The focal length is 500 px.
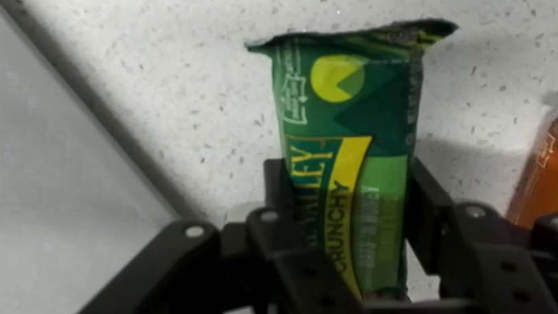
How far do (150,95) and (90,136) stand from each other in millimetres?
29

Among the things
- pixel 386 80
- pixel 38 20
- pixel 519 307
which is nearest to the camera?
pixel 519 307

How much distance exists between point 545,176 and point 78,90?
19.0 centimetres

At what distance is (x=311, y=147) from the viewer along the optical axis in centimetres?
14.7

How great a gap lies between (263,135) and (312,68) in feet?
0.252

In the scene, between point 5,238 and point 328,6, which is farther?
point 5,238

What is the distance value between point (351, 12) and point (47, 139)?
13.3cm

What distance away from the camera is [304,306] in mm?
88

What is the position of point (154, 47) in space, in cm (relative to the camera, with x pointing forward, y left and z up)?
(19.0, 4.8, 4.2)

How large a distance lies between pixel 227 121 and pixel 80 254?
9.8 centimetres

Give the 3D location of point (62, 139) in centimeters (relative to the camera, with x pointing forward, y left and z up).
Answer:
(20.5, 9.0, 0.7)

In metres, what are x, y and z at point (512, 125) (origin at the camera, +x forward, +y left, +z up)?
(0.211, -0.095, 0.013)

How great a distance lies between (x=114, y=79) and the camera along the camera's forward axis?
19.6cm

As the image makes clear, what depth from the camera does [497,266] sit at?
100 mm

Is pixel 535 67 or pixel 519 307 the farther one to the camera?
pixel 535 67

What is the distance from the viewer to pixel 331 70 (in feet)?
0.445

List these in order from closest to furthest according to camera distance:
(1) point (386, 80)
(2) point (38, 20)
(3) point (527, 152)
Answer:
1. (1) point (386, 80)
2. (2) point (38, 20)
3. (3) point (527, 152)

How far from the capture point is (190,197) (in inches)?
8.82

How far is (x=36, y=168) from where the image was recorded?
0.211 meters

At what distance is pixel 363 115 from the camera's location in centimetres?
14.2

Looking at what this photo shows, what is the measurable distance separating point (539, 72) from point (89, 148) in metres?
0.183

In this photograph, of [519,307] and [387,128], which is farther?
[387,128]

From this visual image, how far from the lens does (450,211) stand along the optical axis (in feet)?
0.424
